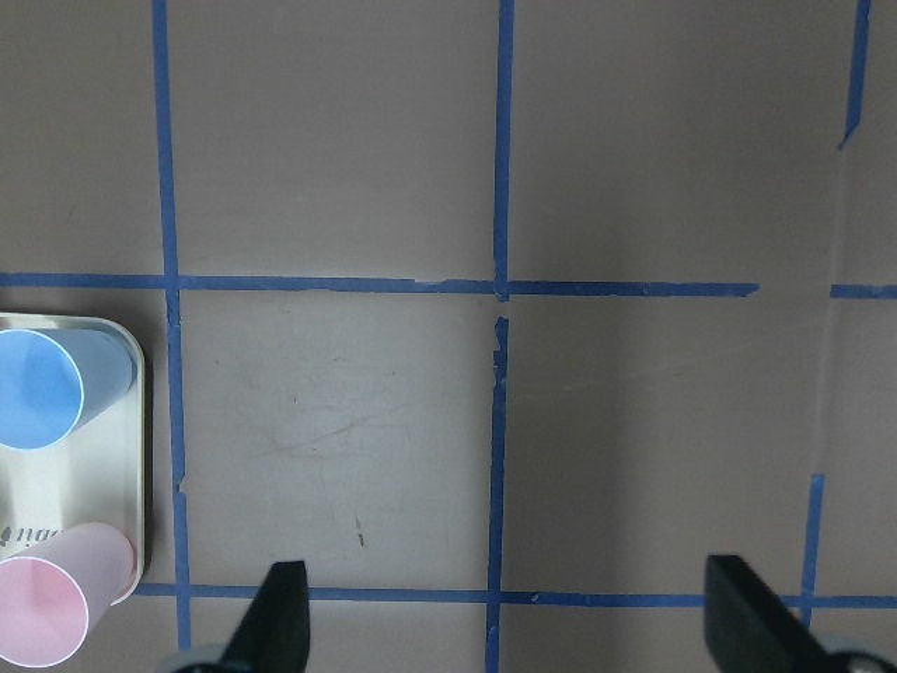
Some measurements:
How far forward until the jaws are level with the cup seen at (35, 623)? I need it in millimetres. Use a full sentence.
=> For the fingertips to be even with the cup seen at (35, 623), the arm must advance 266 mm.
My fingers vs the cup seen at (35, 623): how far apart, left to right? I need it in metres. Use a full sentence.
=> The off-center distance of the cup seen at (35, 623) from the gripper centerline is 0.302 m to the left.
